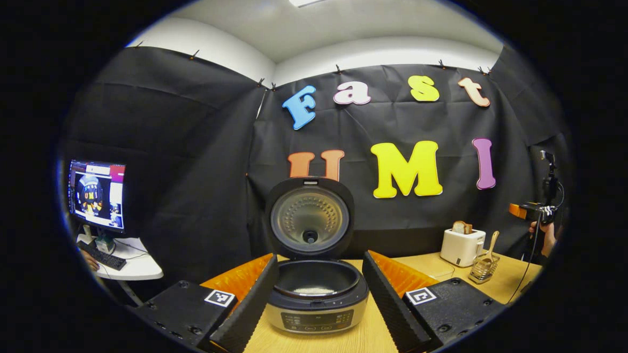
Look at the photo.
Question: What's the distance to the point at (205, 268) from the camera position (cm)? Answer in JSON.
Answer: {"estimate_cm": 65.6}

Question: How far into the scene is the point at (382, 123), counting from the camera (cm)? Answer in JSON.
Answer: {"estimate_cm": 76.3}

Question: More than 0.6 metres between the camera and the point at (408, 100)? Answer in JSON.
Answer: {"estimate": true}

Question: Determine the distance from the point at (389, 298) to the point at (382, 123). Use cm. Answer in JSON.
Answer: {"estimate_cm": 84.9}

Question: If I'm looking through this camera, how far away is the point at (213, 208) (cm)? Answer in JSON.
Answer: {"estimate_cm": 79.3}

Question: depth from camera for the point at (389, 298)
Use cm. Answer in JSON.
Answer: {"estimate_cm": 6.5}

